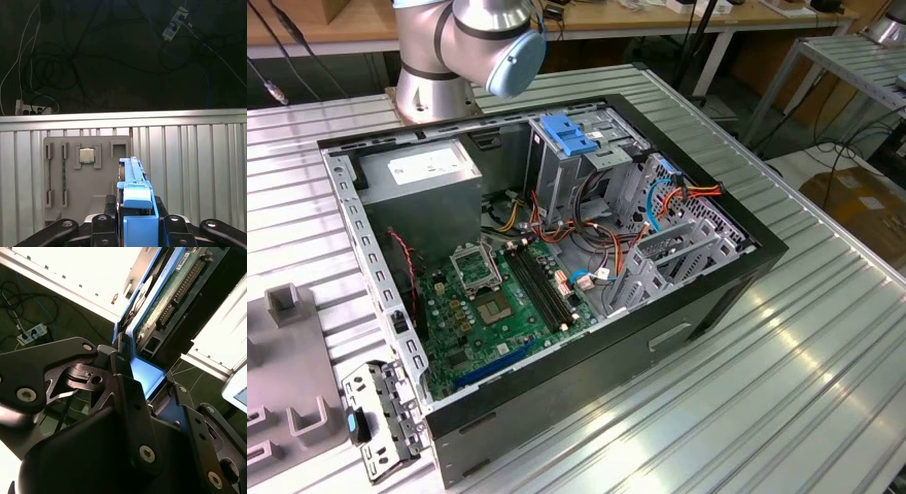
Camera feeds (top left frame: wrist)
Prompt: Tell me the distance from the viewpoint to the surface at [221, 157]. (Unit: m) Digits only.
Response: 0.507

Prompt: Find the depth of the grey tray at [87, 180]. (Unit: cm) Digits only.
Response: 48.0

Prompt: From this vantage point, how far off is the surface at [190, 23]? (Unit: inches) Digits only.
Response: 54.2

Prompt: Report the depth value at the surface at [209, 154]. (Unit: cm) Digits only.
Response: 50.6

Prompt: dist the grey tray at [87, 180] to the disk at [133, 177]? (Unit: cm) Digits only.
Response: 34.1

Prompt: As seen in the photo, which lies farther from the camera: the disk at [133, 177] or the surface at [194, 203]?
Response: surface at [194, 203]

